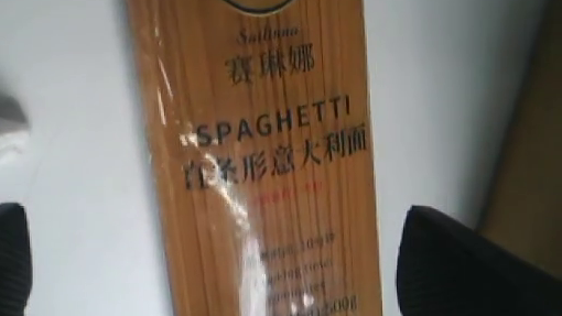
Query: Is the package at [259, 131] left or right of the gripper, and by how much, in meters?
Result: right by 0.02 meters
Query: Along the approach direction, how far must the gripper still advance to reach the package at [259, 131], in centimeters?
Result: 9 centimeters
